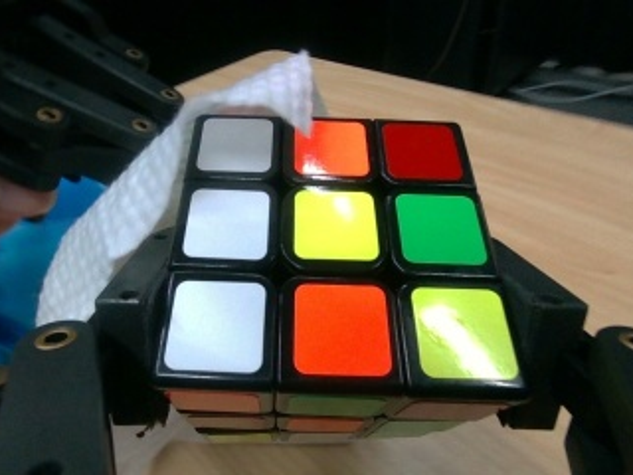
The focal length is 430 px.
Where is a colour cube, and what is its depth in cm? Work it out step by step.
Position in the image: (331, 246)
Edges: (171, 278), (499, 278)
Size in pixels = 499 - 171 = 328 px
Physical size: about 5.9 cm
Depth = focal length * physical size / size in pixels = 430 * 5.9 / 328 = 7.7 cm
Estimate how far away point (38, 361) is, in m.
0.062
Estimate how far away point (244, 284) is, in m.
0.077
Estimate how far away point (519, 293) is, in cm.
7.4
